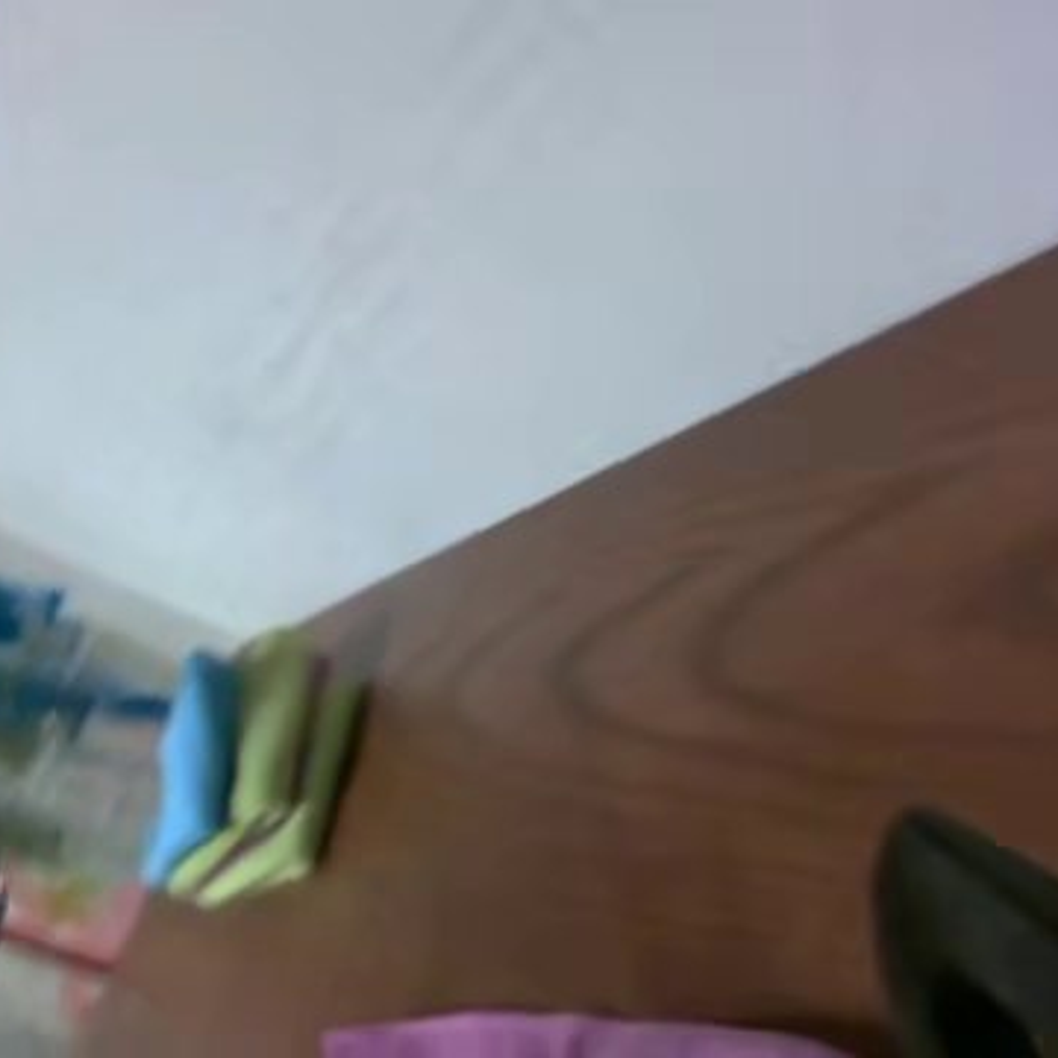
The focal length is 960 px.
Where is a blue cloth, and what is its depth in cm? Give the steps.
Pixel: (201, 733)
Opposite edges: (183, 857), (210, 656)
Apparent size = √((210 - 183)² + (857 - 656)²) = 203 px
Real size ≈ 12.5 cm
Depth = focal length · real size / apparent size = 960 · 12.5 / 203 = 59.1 cm
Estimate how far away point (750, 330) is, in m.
0.36
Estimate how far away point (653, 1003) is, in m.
0.26
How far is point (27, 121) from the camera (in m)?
0.48
